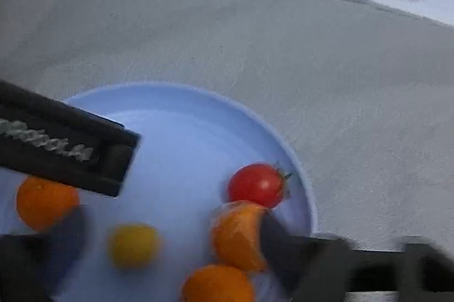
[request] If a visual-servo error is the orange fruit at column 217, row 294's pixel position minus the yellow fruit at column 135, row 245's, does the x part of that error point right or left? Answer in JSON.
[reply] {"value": "right"}
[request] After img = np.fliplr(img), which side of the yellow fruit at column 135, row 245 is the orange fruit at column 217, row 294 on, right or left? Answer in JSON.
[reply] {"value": "left"}
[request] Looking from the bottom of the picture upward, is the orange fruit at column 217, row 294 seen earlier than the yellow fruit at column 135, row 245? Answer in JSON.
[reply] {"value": "yes"}
